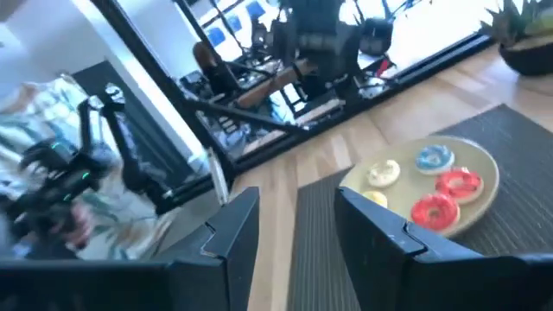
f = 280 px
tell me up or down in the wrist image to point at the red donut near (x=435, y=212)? Down
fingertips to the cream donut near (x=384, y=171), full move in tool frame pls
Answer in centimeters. 15.0 centimetres right, 11.1 centimetres down and 28.4 centimetres forward
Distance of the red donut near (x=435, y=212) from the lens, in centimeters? Roughly 30.6 centimetres
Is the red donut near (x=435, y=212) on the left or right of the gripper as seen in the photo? Right
